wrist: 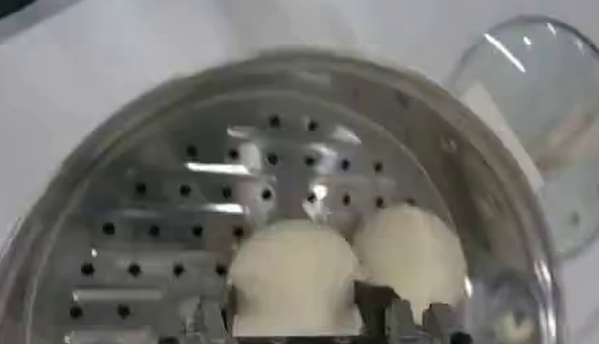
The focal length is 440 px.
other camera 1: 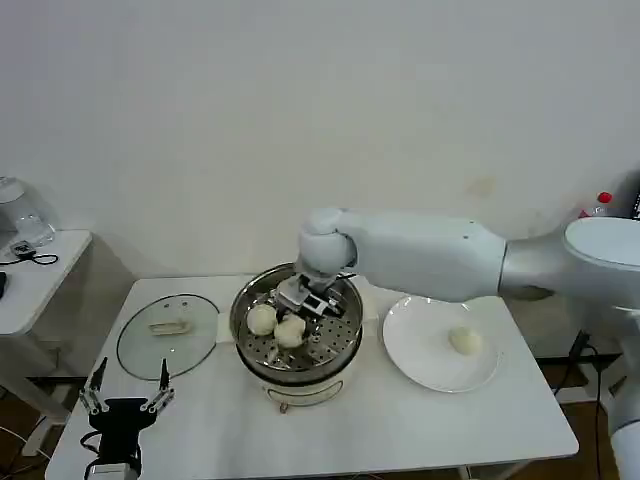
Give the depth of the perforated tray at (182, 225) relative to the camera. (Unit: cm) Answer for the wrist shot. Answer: That's 24.8 cm.
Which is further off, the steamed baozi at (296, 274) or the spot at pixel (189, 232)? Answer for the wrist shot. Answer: I think the spot at pixel (189, 232).
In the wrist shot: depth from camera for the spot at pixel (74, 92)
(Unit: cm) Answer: Looks like 37.1 cm.
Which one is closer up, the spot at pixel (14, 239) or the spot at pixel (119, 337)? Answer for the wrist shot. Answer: Should be the spot at pixel (14, 239).
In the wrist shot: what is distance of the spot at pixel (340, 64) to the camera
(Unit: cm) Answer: Close to 20.3 cm.
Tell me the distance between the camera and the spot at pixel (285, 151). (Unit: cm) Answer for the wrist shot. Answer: Approximately 27.2 cm.
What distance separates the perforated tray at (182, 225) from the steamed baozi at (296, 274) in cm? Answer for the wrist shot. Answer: Around 8.3 cm, point to point.
